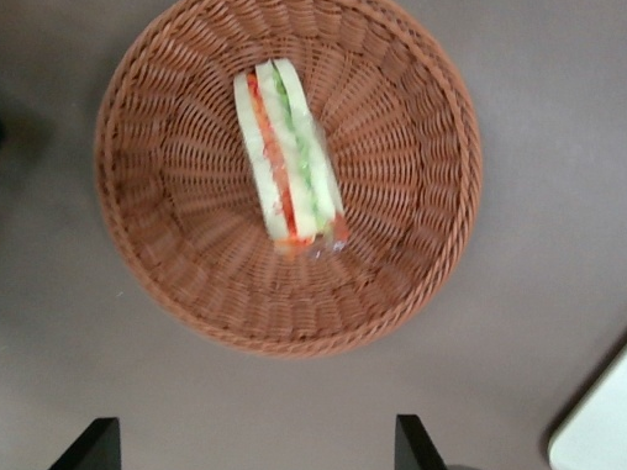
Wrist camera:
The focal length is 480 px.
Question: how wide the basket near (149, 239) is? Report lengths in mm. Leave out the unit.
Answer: 289

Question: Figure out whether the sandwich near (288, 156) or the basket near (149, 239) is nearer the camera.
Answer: sandwich

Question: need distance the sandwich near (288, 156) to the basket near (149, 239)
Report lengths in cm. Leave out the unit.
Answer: 15.7

